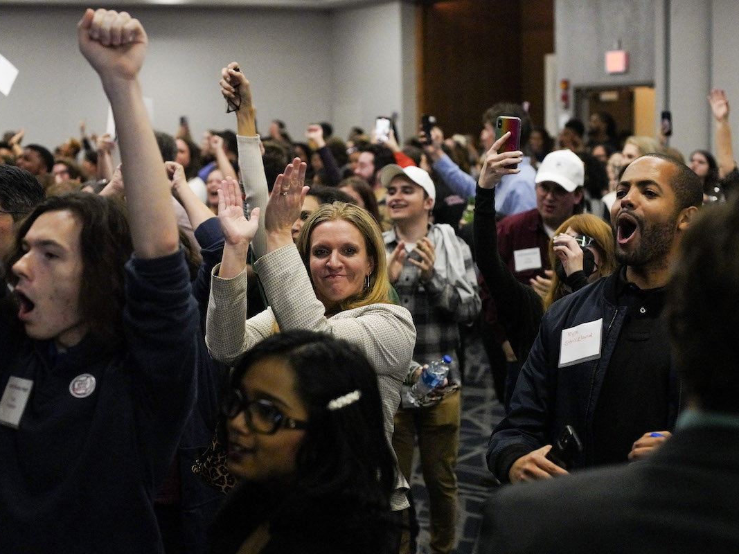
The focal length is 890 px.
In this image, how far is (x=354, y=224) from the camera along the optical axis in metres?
2.62

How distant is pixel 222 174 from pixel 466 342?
11.5ft

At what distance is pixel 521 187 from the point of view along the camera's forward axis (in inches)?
217

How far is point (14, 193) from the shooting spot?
8.79 feet

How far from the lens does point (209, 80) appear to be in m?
15.4

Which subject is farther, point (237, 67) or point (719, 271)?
point (237, 67)

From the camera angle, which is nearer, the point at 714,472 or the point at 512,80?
the point at 714,472

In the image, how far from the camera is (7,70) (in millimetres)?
4314

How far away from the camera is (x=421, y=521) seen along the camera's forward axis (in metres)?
4.12

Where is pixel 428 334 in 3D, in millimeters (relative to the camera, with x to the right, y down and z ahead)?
(257, 253, 3893)

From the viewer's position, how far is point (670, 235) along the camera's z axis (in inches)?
92.9

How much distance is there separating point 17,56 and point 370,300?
45.2ft

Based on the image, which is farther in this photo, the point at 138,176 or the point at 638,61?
the point at 638,61

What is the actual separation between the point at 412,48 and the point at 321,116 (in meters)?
2.41

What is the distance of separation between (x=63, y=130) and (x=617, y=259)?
14.1 meters

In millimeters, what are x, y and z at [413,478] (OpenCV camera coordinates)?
(230, 1063, 4686)

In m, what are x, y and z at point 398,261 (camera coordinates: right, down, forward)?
(0.13, -0.07, 3.89)

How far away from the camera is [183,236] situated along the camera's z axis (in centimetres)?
309

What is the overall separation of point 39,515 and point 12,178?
4.64 ft

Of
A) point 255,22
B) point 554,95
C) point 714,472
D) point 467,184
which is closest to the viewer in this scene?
point 714,472

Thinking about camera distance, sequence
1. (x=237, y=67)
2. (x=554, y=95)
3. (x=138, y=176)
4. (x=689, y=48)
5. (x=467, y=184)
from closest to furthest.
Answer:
(x=138, y=176) < (x=237, y=67) < (x=467, y=184) < (x=689, y=48) < (x=554, y=95)

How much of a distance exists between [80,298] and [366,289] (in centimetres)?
111

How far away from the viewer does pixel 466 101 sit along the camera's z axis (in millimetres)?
15428
